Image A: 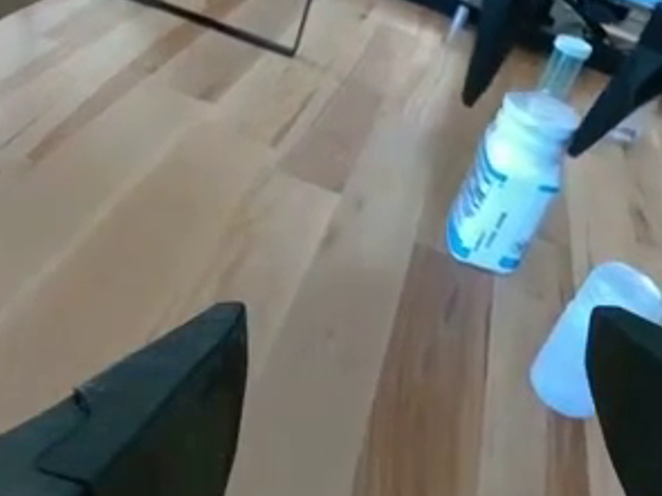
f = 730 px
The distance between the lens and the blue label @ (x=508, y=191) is 34.7 cm.
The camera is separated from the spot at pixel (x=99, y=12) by 48.7 cm.
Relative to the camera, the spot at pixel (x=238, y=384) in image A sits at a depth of 10.3 cm.
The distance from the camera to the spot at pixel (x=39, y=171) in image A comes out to 33.6 cm.
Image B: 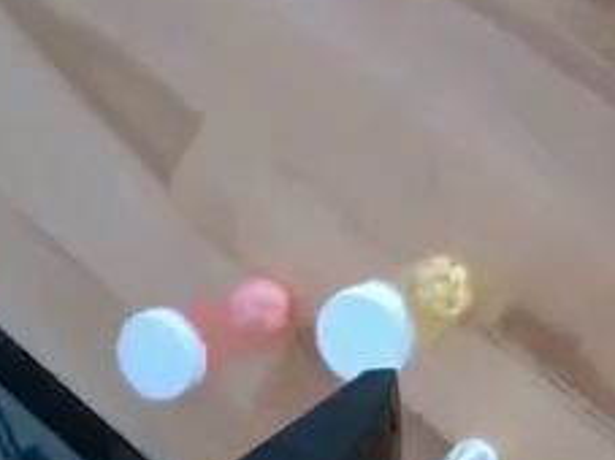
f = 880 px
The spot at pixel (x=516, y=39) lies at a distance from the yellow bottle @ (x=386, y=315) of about 9.6 cm.
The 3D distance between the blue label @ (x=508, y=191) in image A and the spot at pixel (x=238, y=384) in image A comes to 26.7 cm.
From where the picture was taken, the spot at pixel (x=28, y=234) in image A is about 30.2 cm away.
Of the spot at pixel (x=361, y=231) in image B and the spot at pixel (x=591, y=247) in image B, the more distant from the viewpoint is the spot at pixel (x=361, y=231) in image B.
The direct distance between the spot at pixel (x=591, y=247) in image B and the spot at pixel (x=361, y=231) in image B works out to 7.9 cm.
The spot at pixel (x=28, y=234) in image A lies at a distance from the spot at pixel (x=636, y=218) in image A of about 35.9 cm.
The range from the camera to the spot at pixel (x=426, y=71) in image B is 27.8 cm.
